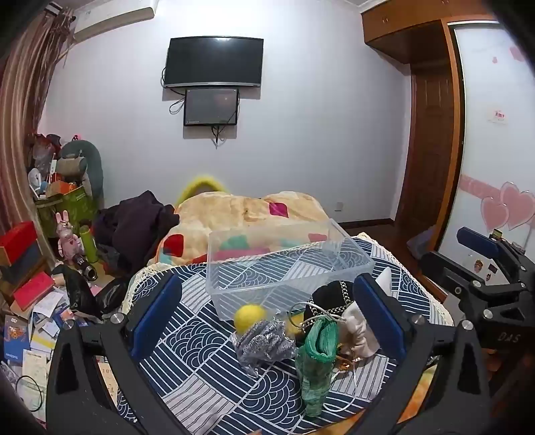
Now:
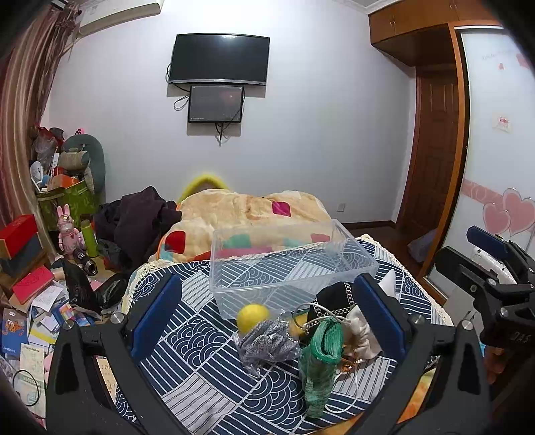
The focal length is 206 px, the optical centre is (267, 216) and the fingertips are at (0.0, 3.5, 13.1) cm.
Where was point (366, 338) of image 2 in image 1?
[363, 336]
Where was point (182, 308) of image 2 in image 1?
[180, 311]
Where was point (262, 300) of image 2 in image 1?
[259, 300]
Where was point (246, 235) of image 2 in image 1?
[243, 237]
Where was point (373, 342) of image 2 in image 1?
[370, 340]
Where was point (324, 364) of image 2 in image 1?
[319, 363]
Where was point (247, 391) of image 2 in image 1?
[246, 391]
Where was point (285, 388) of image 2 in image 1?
[284, 388]
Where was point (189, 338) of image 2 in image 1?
[188, 340]
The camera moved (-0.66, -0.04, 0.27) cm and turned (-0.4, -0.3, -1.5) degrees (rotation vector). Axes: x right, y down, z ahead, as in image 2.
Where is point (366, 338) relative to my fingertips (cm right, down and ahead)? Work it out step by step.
Same point in image 1: (363, 336)
Lens distortion: too large to triangulate
Estimated depth ≈ 18.5 cm
Right of the camera ≈ 11.2 cm
Down from the camera ≈ 13.9 cm
From the fingertips = (right, down, depth) - fingertips = (11.2, 13.9, 18.5) - (0.0, 3.5, 13.1) = (11.2, 10.4, 5.4) cm
Between the fingers? no
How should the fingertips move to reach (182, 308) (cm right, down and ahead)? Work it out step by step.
Same point in image 1: (180, 311)
Lens distortion: too large to triangulate
Estimated depth ≈ 29.3 cm
Right of the camera ≈ -14.1 cm
Down from the camera ≈ 15.2 cm
From the fingertips = (right, down, depth) - fingertips = (-14.1, 15.2, 29.3) - (0.0, 3.5, 13.1) = (-14.1, 11.7, 16.2) cm
Between the fingers? no
